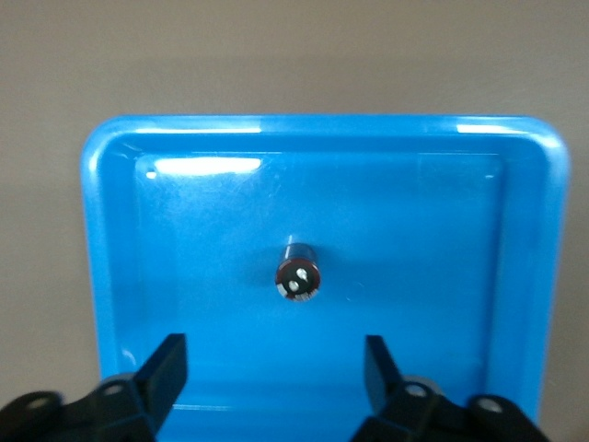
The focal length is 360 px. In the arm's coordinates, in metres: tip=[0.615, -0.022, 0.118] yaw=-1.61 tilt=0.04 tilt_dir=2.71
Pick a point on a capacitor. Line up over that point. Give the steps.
Capacitor: pixel (298, 274)
Spot straight below the gripper: (287, 283)
Gap right in the picture ≈ 0.010 m
Gap up in the picture ≈ 0.022 m
Picture right, in the arm's axes = (cos(yaw), sin(yaw)) = (cos(-1.61), sin(-1.61)) = (-0.039, -0.999)
Picture up, in the arm's axes = (-sin(yaw), cos(yaw)) = (0.999, -0.039)
Move = gap right * picture right + gap up * picture up = 0.010 * (-0.039, -0.999) + 0.022 * (0.999, -0.039) = (0.022, -0.011) m
New position = tip + move = (0.615, -0.022) + (0.022, -0.011) = (0.637, -0.033) m
Distance to move = sqrt(0.022^2 + (-0.011)^2) = 0.025 m
Already lined up (within 0.02 m)? 0.025 >= 0.02, so no
